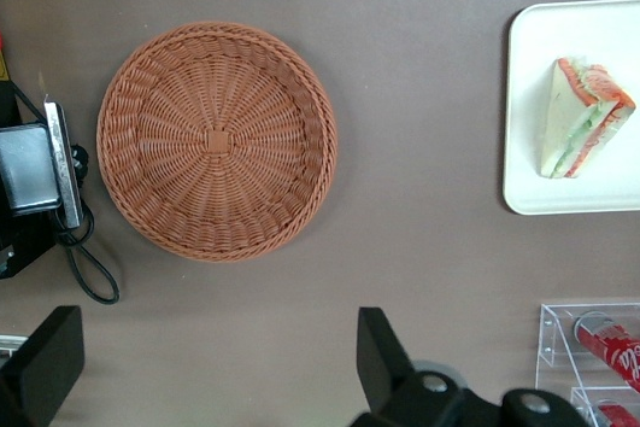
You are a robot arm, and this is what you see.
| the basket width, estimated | 289 mm |
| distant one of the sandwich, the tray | the tray |
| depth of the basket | 603 mm |
